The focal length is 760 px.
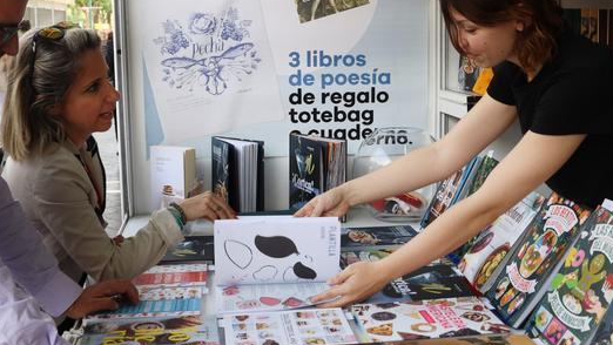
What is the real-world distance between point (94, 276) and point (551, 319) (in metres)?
1.14

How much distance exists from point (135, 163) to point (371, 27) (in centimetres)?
113

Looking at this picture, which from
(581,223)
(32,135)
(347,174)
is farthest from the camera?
(347,174)

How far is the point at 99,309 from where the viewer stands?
184 centimetres

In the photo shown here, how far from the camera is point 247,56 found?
312 cm

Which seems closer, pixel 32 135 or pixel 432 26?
pixel 32 135

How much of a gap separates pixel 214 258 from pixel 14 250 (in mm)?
650

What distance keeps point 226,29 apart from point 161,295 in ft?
4.67

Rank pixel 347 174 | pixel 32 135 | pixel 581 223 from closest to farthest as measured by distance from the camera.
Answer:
1. pixel 581 223
2. pixel 32 135
3. pixel 347 174

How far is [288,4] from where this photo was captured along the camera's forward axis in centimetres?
309

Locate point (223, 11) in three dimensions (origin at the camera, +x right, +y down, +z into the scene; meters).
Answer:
(-0.33, -0.65, 3.07)

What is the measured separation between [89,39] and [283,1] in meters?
1.20

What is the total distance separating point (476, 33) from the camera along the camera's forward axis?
5.54 ft

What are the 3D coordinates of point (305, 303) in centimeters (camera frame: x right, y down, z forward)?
(0, 31, 184)

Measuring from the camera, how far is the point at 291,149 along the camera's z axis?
3.11 m

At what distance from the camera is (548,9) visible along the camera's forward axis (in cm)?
167

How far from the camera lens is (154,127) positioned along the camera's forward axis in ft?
10.3

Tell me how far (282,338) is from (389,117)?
68.6 inches

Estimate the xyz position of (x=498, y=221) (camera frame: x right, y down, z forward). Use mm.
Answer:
(514, 131, 2016)

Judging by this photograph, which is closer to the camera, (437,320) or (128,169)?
(437,320)

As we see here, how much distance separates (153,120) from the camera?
315cm

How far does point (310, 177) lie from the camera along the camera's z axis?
300 centimetres

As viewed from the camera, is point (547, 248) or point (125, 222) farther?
point (125, 222)
